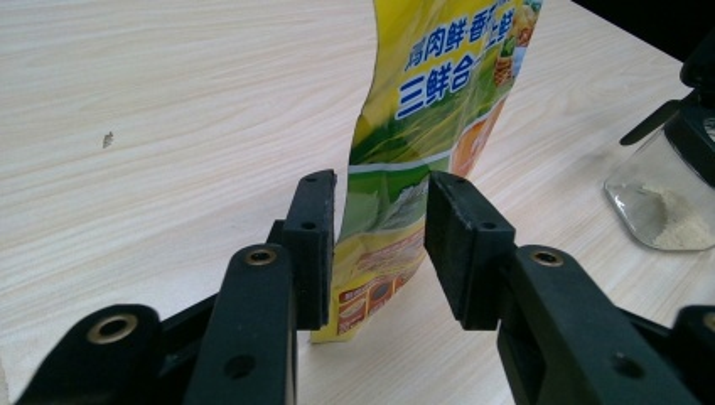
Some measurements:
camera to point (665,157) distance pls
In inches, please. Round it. About 10 inches.
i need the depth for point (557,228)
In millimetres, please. The camera is 277 millimetres from point (557,228).
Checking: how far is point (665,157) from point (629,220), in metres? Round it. approx 0.05 metres
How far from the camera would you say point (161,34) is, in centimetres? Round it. About 34 centimetres.
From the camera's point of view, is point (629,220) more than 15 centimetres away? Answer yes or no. yes
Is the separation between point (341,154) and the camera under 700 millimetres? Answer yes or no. yes
